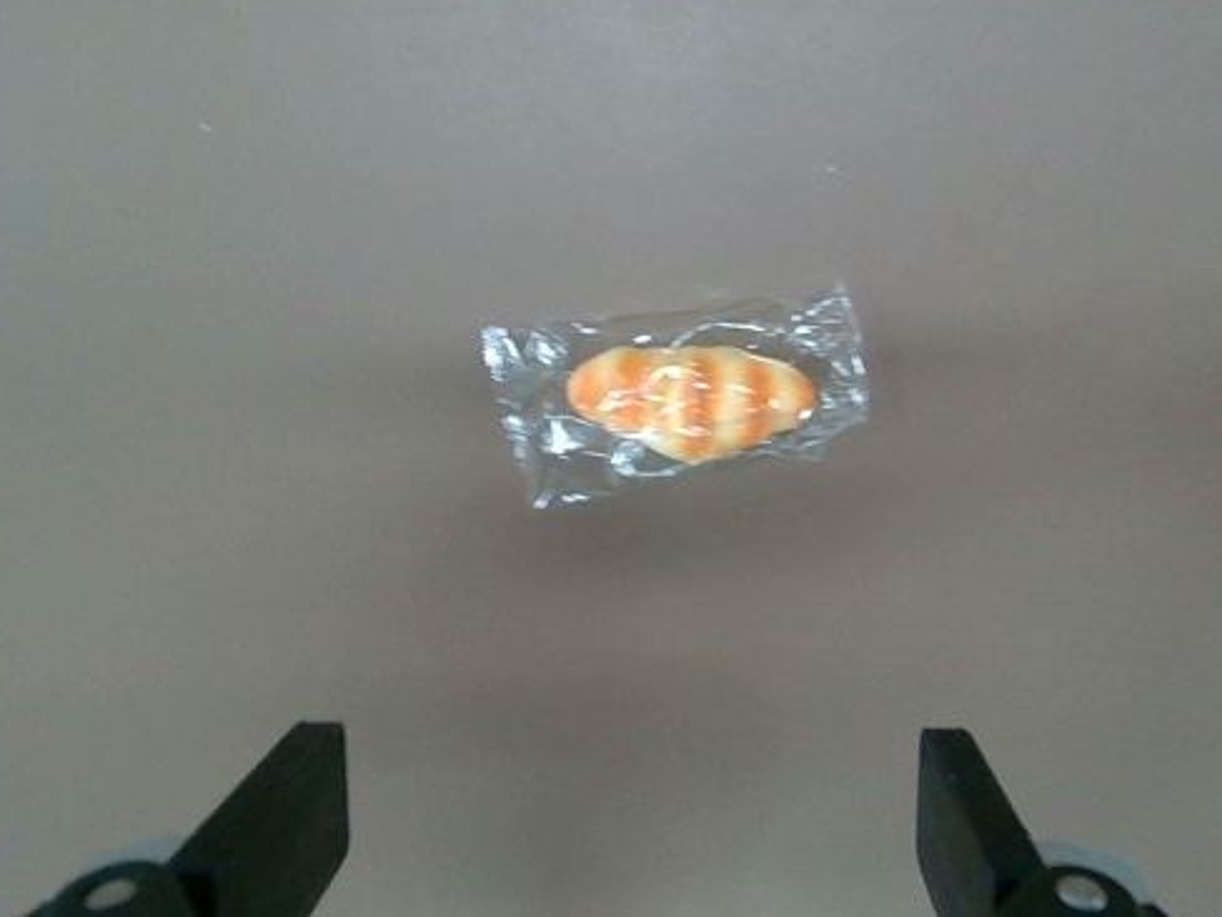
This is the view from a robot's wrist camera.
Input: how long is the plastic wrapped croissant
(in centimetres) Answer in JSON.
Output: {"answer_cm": 20.3}
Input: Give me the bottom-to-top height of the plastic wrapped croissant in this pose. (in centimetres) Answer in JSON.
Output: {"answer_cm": 3.6}
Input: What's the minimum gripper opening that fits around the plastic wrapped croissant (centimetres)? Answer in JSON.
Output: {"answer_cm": 8.5}
